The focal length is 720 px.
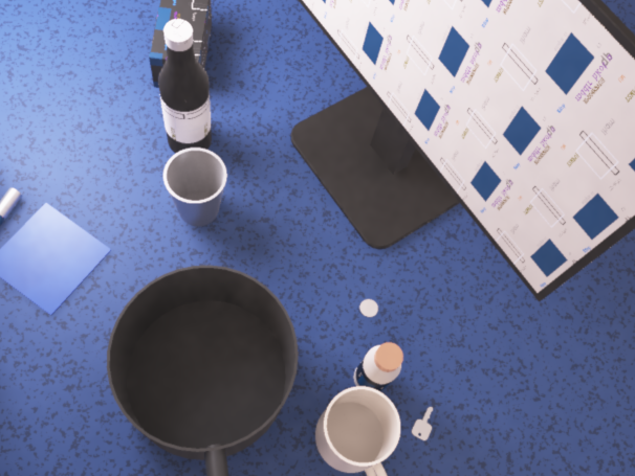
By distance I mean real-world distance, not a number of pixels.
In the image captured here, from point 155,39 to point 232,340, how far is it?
1.367 feet

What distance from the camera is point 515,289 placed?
953mm

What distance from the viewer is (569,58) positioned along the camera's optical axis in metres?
0.583

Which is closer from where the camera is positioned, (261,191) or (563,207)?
(563,207)

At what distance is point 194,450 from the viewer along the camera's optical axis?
2.366 feet

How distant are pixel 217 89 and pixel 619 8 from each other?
2.215 ft

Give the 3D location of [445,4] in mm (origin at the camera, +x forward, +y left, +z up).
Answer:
(684, -123, 224)

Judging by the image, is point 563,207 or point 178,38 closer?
point 563,207

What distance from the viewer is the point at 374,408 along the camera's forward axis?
850 mm

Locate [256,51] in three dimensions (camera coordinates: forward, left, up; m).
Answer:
(1.055, 0.091, 0.275)

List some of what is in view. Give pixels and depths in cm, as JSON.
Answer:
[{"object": "mug", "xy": [359, 434], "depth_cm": 85.4}, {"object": "cup", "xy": [196, 184], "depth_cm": 93.9}, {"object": "key", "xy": [422, 426], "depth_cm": 86.7}, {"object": "bottle", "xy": [379, 366], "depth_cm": 77.8}]

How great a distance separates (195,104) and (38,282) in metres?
0.294

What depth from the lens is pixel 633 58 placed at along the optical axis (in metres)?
0.529

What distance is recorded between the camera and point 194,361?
866mm

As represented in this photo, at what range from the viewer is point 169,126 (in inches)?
36.02

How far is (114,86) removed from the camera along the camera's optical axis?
100.6 centimetres

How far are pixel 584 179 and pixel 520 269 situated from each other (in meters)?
0.192
